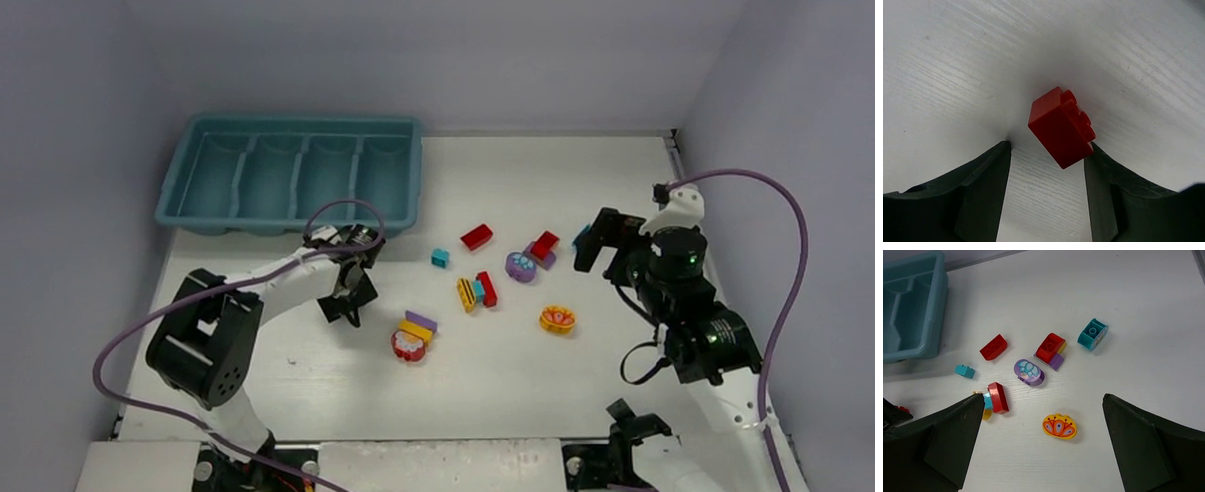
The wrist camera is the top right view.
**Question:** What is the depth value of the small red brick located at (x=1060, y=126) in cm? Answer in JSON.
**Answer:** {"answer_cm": 10.9}

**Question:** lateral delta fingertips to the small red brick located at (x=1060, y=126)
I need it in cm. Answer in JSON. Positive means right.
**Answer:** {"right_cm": 0.9}

